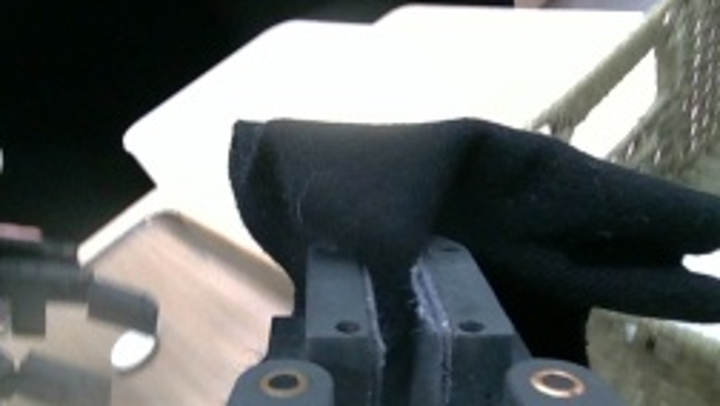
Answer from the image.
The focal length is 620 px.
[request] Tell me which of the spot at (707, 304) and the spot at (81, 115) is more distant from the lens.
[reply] The spot at (81, 115).
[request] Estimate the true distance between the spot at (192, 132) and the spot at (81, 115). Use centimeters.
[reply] Approximately 88.8 centimetres.
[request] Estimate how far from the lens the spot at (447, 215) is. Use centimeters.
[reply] Approximately 11.4 centimetres.
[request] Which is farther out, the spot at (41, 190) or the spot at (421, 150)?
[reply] The spot at (41, 190).
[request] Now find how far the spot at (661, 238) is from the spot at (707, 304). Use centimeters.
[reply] Approximately 1.5 centimetres.
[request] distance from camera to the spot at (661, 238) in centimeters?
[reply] Approximately 11.1 centimetres.
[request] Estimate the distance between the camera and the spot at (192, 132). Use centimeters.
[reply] Approximately 55.3 centimetres.
